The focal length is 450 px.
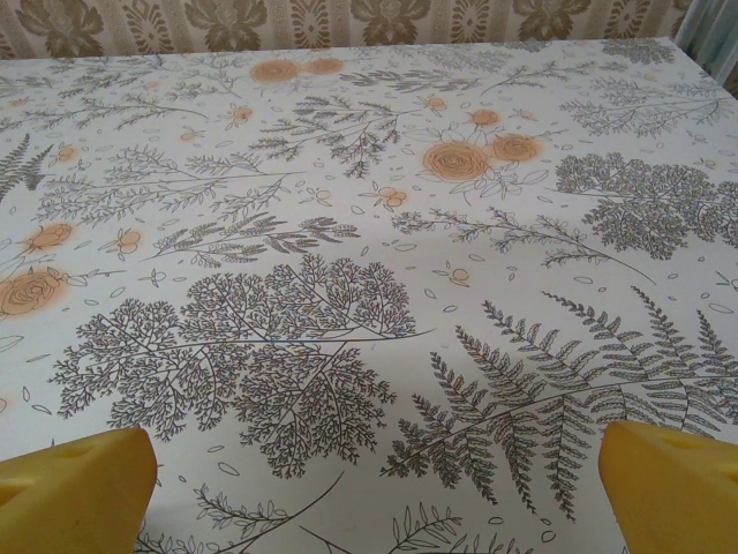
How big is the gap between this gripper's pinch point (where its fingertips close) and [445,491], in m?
0.078

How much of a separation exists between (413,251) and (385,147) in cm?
9.4

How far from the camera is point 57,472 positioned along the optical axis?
2.79 inches

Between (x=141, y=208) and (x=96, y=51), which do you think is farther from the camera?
(x=96, y=51)

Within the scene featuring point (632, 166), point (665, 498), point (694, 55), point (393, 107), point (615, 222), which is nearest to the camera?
point (665, 498)

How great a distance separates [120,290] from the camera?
218mm

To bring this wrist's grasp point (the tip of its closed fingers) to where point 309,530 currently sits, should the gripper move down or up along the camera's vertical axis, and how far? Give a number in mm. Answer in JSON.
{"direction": "down", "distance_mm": 49}

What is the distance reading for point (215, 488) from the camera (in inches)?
6.23

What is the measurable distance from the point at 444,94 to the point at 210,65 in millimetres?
197

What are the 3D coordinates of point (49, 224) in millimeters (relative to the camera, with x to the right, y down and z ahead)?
(-181, -29, 250)

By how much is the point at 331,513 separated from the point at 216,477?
0.044 meters

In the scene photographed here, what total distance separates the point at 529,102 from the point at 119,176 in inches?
11.12

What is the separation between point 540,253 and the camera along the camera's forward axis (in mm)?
228

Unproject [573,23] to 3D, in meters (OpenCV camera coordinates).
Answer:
(0.179, -0.225, 0.396)

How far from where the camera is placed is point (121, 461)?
8.3cm

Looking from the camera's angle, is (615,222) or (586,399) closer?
(586,399)

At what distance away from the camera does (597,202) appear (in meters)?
0.252

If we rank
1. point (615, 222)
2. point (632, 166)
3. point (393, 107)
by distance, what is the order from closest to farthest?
1. point (615, 222)
2. point (632, 166)
3. point (393, 107)

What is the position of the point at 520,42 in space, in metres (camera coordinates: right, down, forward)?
(0.129, -0.204, 0.388)

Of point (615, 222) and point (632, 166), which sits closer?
point (615, 222)

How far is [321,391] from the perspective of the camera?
0.596 ft

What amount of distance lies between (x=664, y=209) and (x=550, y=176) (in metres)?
0.064

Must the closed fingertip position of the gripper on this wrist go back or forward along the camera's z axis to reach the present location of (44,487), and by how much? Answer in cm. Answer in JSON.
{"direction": "back", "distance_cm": 2.7}

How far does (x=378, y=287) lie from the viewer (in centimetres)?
21.6

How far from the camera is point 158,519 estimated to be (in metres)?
0.152

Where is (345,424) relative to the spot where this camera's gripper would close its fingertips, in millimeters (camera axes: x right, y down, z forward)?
(-12, 21, 80)

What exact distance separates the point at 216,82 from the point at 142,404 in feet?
0.884
